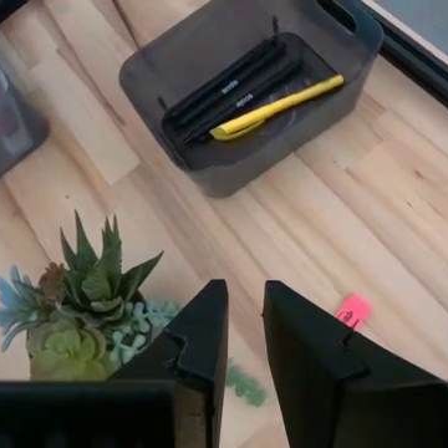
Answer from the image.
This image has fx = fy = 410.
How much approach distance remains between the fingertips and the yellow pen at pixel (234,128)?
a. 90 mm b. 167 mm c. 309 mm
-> c.
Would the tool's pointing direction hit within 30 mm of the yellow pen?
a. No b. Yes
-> b.
